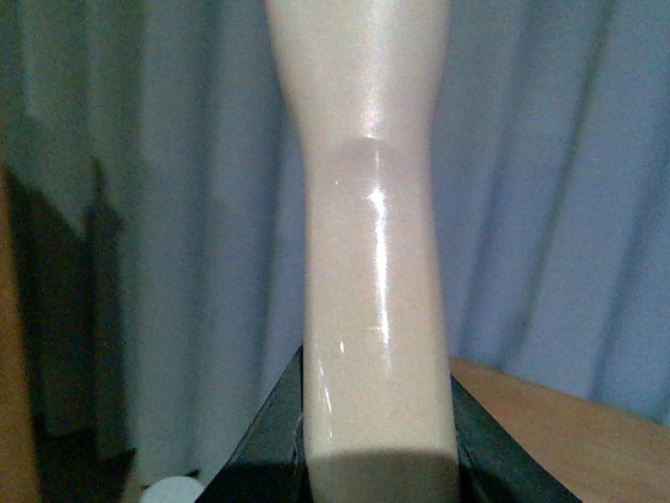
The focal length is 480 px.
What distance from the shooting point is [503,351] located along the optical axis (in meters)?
0.65

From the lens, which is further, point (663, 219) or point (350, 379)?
point (663, 219)

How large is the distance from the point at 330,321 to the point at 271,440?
21mm

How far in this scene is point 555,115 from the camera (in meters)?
0.56

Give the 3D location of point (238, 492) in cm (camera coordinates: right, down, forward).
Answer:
(-1.3, 3.3, 6.5)

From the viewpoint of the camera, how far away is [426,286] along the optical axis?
7.9cm

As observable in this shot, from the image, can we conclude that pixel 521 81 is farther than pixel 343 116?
Yes

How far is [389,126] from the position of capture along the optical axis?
3.35 inches

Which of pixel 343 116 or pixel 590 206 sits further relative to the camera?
pixel 590 206

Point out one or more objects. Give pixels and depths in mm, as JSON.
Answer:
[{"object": "smooth beige handle", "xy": [375, 257], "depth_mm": 77}]

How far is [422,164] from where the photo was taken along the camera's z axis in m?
0.09

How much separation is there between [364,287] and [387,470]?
0.03 metres

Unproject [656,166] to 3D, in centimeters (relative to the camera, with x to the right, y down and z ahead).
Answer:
(35.7, -9.4, 53.5)

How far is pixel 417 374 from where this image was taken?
73 mm

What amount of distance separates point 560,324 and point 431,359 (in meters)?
0.60

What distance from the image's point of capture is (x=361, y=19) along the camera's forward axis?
8.9 cm

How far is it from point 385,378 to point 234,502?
0.03m

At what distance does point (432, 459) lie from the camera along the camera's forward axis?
70mm
